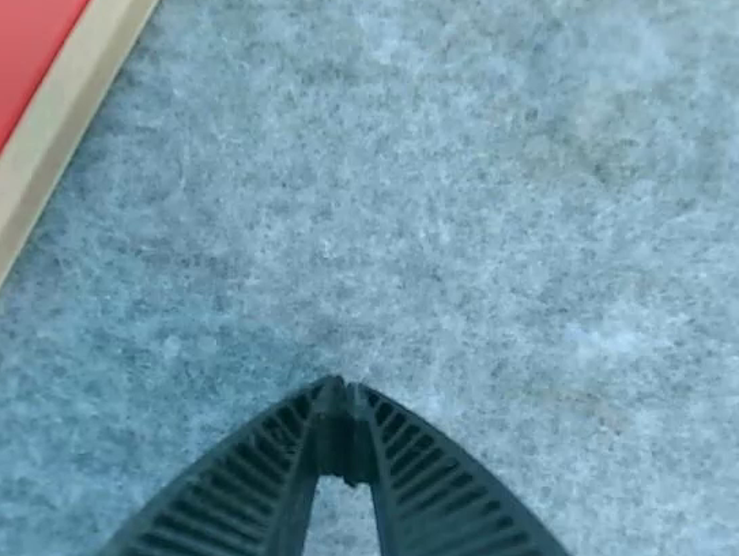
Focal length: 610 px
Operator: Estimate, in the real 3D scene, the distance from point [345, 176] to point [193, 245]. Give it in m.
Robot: 0.040 metres
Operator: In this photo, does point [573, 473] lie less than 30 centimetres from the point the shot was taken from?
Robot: yes
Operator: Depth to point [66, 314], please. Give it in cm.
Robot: 14.5 centimetres
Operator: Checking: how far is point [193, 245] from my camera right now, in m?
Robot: 0.147 metres
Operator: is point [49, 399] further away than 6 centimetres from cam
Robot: yes
